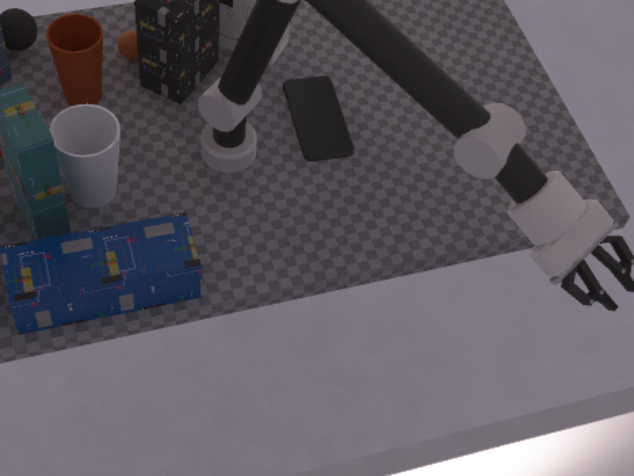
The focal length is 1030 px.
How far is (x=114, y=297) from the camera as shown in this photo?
115.7cm

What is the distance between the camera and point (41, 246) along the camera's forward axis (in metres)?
1.149

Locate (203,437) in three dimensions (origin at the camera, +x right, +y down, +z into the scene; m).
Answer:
(-0.223, 0.393, 2.015)

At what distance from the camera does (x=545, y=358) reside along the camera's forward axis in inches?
86.26

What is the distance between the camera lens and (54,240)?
1155mm

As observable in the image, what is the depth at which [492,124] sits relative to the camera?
1.056 metres

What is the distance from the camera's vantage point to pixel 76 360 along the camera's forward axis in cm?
208.8

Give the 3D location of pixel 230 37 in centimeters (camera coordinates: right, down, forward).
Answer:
(-12.0, -27.8, 143.4)

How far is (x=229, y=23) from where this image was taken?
1.415m

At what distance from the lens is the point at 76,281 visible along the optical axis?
1126 mm

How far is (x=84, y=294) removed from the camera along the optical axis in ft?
3.723

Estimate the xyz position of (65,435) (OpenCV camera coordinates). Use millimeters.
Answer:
(-491, 386, 1990)
